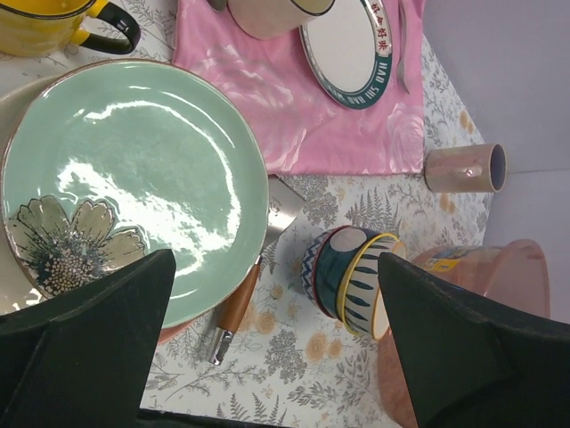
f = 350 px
Depth to point (x=295, y=159), please. In millimeters, please. Reply in plain English.
The depth is 418mm.
Estimate the real-world distance between point (x=351, y=96) and point (x=469, y=241). In millimeters, please. Reply in plain English.
Around 532mm, point to point.
Is point (x=174, y=99) at less than 200mm from the camera?
no
So how far away from us is point (x=469, y=241) in this picture? In millimeters, please. Reply in plain English.
The camera is 822mm from point (x=469, y=241).
Distance of point (x=184, y=91) from camera < 200mm?
no
the depth at point (x=228, y=334)? In millimeters, please. Reply in plain English.
Approximately 362mm.
I want the one farther from the camera, point (x=506, y=369) or point (x=351, y=96). Reply in plain English.
point (x=351, y=96)
